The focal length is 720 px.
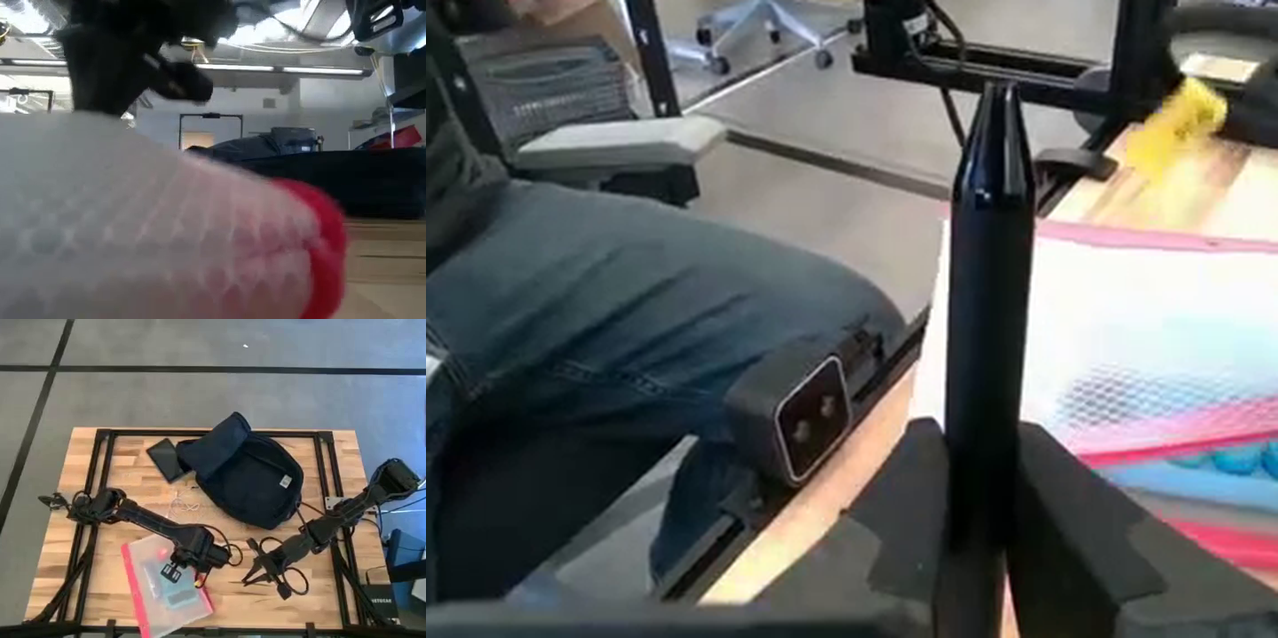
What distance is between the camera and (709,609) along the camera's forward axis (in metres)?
0.037

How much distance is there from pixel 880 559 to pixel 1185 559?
28mm

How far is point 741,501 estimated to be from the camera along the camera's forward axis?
1.017ft

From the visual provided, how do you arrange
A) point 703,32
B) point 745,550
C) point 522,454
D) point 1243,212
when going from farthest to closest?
point 703,32
point 522,454
point 1243,212
point 745,550

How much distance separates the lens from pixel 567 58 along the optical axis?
1.583 meters

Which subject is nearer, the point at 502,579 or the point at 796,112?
the point at 502,579

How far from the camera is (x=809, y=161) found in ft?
7.204

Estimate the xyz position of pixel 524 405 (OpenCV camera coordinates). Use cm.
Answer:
(-25.5, 6.9, 58.8)

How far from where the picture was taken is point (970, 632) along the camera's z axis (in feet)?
0.314

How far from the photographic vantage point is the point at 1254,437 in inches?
11.44

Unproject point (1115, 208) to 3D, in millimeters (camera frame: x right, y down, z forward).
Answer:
(179, -76, 482)

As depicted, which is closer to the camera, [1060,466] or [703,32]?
[1060,466]

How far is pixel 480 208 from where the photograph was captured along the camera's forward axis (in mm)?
631

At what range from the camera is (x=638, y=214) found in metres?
0.656

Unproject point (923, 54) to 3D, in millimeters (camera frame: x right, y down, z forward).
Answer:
(70, -254, 699)

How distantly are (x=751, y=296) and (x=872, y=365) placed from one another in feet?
0.896

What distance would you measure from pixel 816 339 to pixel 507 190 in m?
0.478

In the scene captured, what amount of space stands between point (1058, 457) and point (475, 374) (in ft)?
1.847

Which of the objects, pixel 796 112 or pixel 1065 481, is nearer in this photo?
pixel 1065 481

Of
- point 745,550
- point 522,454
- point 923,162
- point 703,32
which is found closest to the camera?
point 745,550

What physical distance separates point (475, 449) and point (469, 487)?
33 mm

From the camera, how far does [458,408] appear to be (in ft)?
1.808

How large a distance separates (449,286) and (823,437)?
394mm
